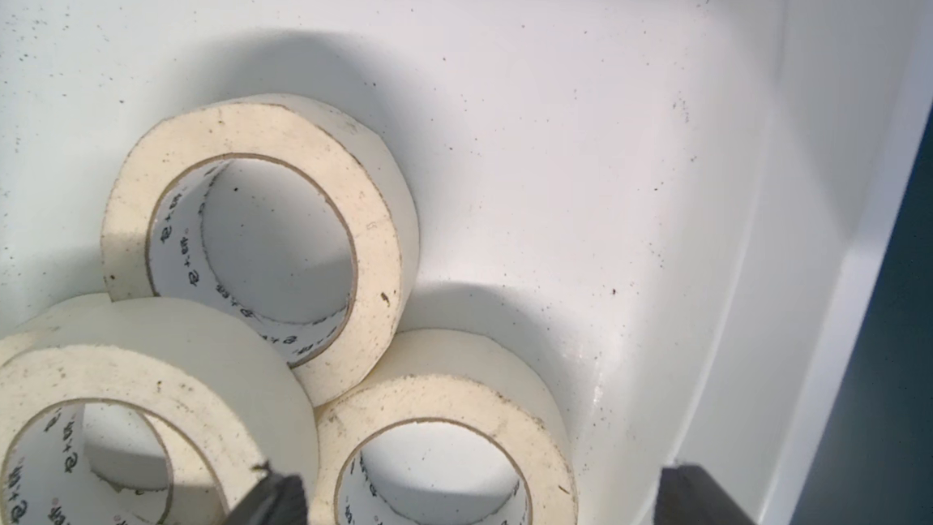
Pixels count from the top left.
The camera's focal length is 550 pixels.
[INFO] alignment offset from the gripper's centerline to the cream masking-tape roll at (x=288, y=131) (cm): left 6.3, up 2.7
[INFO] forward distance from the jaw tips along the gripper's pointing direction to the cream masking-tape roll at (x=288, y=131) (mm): 119
